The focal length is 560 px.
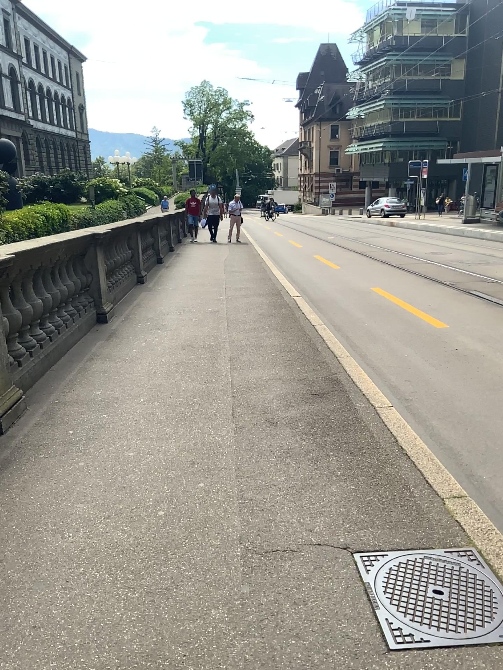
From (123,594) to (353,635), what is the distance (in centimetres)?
84

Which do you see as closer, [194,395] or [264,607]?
[264,607]

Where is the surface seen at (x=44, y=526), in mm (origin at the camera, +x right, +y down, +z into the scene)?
(-914, 882, 2475)

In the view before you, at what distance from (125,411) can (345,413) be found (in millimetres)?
1501

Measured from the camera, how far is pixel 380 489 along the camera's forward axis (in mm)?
2832

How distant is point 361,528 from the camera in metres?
2.48

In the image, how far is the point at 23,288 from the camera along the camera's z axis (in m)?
4.27

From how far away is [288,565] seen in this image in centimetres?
223

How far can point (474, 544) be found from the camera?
2383 mm

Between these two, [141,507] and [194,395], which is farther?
[194,395]

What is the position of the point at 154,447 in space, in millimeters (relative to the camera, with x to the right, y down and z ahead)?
(-561, 702, 3262)

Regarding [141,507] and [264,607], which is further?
[141,507]

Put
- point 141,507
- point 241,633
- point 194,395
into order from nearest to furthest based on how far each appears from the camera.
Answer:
point 241,633 < point 141,507 < point 194,395

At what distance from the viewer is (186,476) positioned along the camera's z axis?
115 inches

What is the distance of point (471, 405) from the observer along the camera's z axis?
421 cm

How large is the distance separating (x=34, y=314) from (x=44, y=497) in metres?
2.02

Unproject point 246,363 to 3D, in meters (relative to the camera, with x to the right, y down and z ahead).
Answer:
(-0.04, 0.31, 4.81)

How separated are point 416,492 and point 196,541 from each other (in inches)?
45.6

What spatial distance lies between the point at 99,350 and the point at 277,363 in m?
1.57

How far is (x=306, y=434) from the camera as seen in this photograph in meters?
3.48

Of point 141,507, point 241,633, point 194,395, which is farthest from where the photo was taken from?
point 194,395

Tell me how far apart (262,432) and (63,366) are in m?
1.87

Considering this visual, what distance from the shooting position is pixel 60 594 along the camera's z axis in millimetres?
2049
